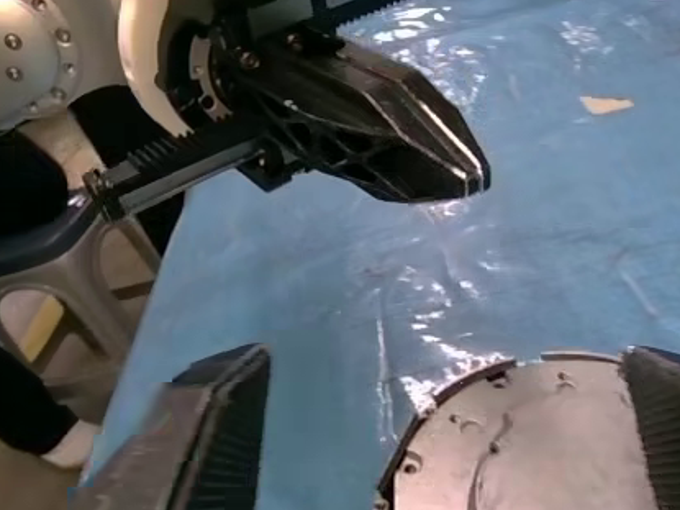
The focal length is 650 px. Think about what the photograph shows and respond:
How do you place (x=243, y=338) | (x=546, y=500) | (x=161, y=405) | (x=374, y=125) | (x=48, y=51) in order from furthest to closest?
(x=243, y=338) > (x=48, y=51) > (x=374, y=125) > (x=546, y=500) > (x=161, y=405)

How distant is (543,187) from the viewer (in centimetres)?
34.4

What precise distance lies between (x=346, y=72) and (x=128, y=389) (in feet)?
0.685

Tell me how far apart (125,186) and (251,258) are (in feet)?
0.654

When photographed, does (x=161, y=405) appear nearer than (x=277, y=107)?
Yes

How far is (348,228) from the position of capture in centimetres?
36.8

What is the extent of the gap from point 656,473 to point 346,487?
0.149 metres

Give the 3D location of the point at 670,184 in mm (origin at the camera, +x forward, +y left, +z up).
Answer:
(314, -163, 34)

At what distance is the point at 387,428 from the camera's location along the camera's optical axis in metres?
0.237

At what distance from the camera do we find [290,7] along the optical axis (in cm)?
17.5

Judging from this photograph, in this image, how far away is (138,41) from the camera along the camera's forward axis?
0.623 ft

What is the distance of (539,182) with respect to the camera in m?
0.349

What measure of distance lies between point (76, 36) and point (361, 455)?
180mm

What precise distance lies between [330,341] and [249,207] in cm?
16.1

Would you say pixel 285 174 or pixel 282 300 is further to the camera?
pixel 282 300

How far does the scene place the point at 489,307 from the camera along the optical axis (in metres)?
0.278

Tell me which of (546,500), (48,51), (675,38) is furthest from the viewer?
(675,38)

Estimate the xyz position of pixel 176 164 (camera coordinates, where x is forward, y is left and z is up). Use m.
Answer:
(0.178, 0.044, 0.024)

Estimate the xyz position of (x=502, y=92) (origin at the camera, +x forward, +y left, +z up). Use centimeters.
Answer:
(45.1, -11.2, 11.1)

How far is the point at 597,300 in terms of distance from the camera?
0.263 m

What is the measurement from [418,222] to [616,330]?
132 millimetres

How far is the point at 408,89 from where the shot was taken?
0.485ft

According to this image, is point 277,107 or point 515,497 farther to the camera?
point 277,107
